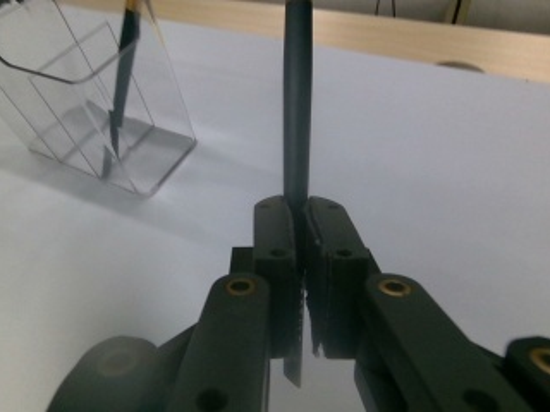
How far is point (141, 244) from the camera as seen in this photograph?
213 millimetres

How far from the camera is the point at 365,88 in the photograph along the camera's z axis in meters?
0.278

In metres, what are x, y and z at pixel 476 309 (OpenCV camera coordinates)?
(0.092, 0.047, 0.172)

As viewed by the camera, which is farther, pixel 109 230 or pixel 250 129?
pixel 250 129

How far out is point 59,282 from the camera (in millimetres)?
203

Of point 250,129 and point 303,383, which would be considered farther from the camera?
point 250,129

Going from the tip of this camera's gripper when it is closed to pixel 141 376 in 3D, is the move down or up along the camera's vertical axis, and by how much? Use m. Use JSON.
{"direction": "down", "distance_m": 0.016}

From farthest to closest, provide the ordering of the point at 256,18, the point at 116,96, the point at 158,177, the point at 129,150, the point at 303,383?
the point at 256,18 → the point at 158,177 → the point at 129,150 → the point at 116,96 → the point at 303,383

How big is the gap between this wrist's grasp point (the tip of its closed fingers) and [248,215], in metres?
0.108

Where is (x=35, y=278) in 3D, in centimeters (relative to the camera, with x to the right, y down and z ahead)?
(-13.6, 4.1, 20.6)

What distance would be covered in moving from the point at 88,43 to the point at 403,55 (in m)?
0.259

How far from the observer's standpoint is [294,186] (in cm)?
9.2

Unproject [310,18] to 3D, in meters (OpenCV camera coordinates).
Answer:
(0.008, -0.045, 0.089)

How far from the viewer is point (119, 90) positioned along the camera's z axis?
18.9cm

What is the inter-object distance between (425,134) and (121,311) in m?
0.209

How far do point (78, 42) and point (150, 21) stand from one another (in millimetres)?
49

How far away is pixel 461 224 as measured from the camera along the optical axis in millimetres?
200

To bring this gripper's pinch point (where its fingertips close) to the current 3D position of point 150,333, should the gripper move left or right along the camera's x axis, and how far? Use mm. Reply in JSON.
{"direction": "left", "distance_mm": 66}

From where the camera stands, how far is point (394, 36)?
1.169 ft

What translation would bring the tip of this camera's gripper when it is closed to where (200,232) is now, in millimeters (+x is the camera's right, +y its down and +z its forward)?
(-49, 9, 102)

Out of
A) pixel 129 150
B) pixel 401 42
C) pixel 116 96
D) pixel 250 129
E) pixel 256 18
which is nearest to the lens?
pixel 116 96

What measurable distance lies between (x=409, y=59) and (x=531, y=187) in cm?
17.4

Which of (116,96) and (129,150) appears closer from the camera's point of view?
(116,96)

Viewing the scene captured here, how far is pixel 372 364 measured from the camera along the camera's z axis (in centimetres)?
7.1

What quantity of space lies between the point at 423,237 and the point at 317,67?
6.69 inches

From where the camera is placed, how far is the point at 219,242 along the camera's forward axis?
0.209 meters

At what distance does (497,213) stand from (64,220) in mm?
253
